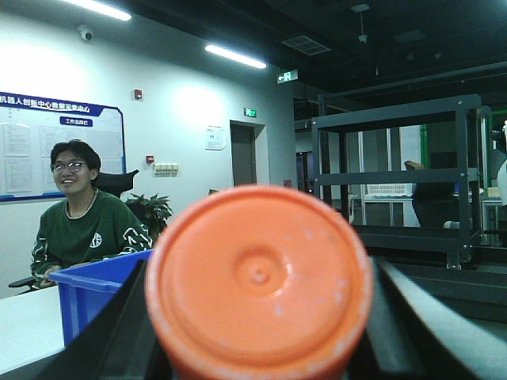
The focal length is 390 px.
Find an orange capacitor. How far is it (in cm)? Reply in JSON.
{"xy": [259, 288], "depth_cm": 8.2}
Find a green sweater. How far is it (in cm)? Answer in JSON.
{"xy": [108, 233], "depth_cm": 180.9}
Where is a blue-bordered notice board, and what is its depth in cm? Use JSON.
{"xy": [36, 123], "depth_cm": 341.7}
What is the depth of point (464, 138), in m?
1.658
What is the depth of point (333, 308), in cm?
7.8
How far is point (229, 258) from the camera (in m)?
0.086
